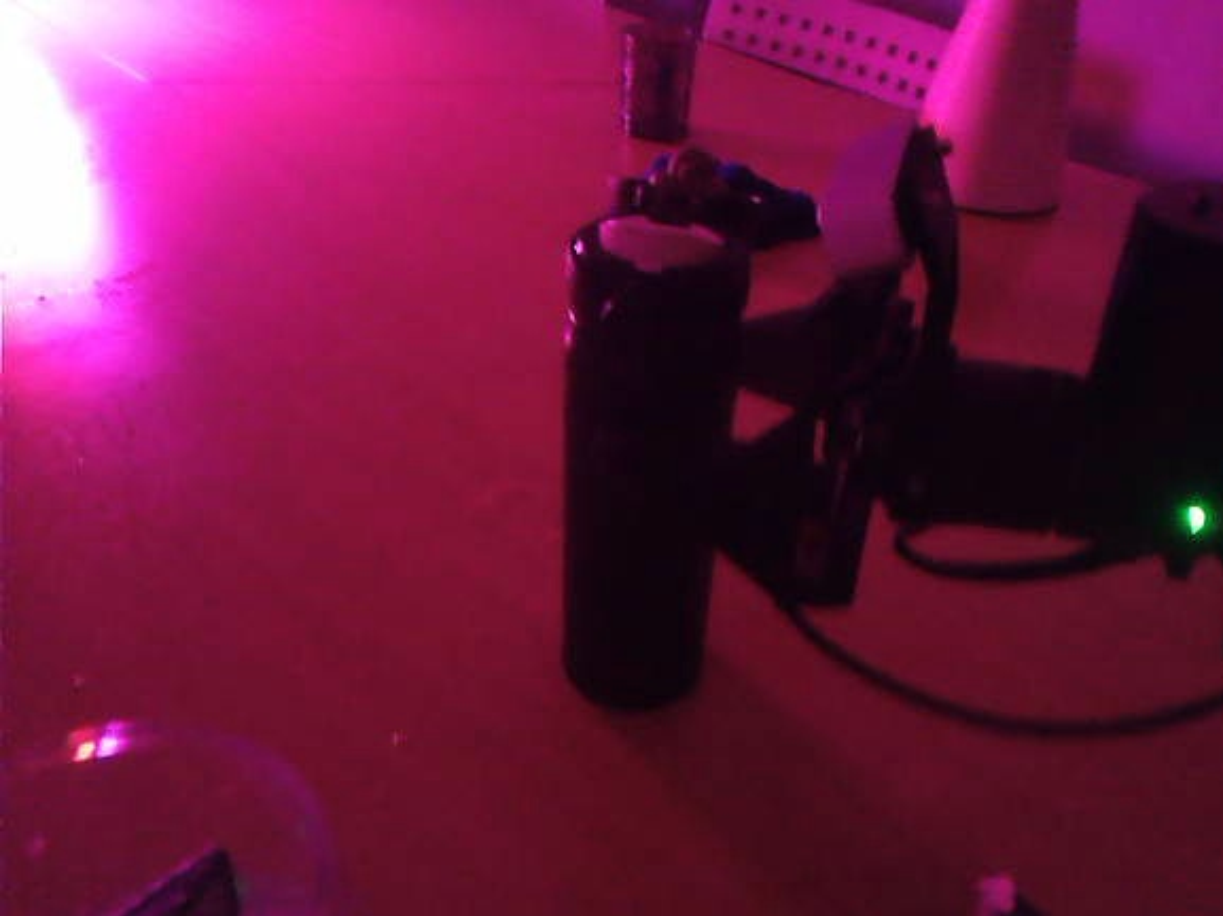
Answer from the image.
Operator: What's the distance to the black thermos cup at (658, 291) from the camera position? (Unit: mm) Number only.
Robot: 308
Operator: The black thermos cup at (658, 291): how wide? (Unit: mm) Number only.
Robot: 57
